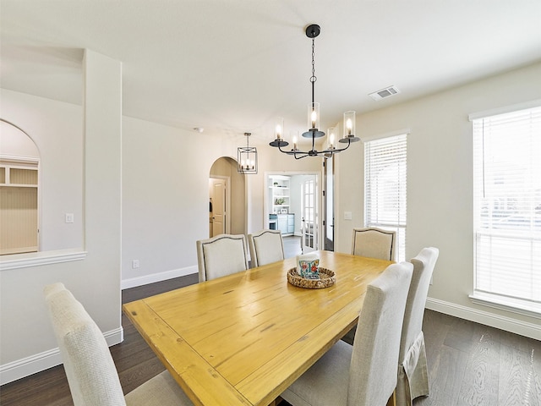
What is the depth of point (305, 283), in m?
1.661
